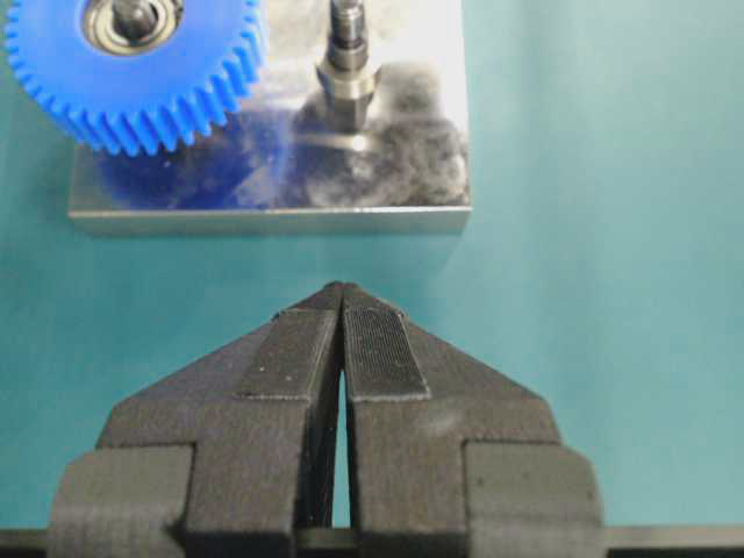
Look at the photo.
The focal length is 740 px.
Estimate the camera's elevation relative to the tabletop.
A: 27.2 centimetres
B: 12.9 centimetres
A
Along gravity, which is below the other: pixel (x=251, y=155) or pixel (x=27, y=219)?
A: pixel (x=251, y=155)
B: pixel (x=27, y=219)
B
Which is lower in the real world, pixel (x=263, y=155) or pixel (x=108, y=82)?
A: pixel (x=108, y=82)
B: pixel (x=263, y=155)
B
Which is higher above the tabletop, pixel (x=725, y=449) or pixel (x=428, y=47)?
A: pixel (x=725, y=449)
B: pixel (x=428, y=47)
B
